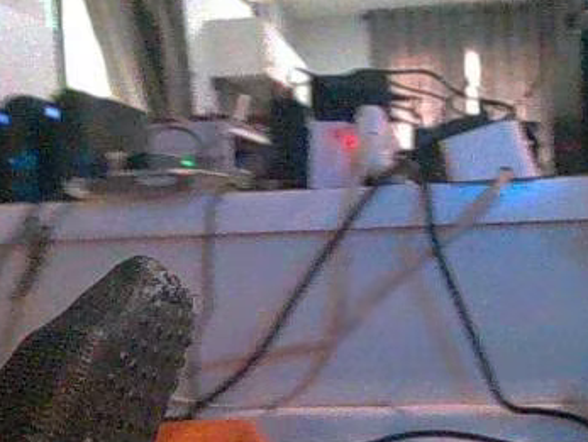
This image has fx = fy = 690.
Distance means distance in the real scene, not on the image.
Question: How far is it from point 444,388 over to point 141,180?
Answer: 30.9cm

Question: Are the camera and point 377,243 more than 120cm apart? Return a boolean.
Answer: False

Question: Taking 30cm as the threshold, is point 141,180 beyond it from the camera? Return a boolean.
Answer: True

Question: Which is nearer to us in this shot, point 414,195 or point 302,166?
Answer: Point 414,195

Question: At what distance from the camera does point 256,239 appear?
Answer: 59.0cm

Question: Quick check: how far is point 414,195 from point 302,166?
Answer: 13.1cm

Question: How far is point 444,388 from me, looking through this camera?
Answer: 57.7cm

